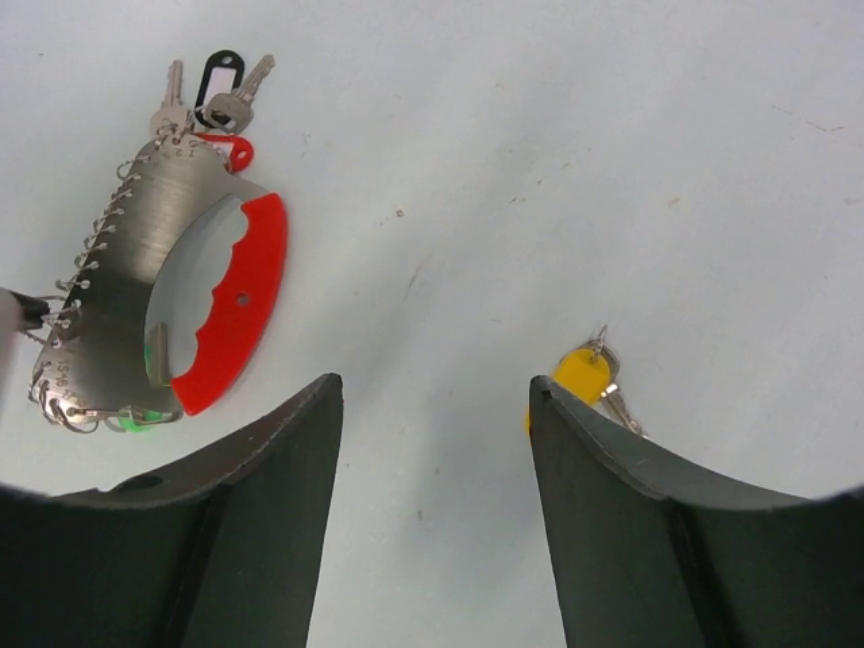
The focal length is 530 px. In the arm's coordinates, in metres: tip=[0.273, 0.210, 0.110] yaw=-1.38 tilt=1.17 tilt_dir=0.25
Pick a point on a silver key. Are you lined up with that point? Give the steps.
Silver key: at (232, 104)
Spot straight below the gripper: (465, 421)
Offset right in the picture ≈ -0.127 m
Offset up in the picture ≈ 0.176 m
Picture right, in the arm's axes = (cos(yaw), sin(yaw)) = (cos(-1.38), sin(-1.38)) = (0.190, -0.982)
Picture up, in the arm's axes = (-sin(yaw), cos(yaw)) = (0.982, 0.190)
Move = offset right · picture right + offset up · picture up = -0.127 · (0.190, -0.982) + 0.176 · (0.982, 0.190) = (0.149, 0.158) m
Target = tip + move = (0.273, 0.210) + (0.149, 0.158) = (0.422, 0.368) m
Distance to move = √(0.149² + 0.158²) = 0.217 m
Lined up (within 0.02 m)? 0.217 ≥ 0.02, so no
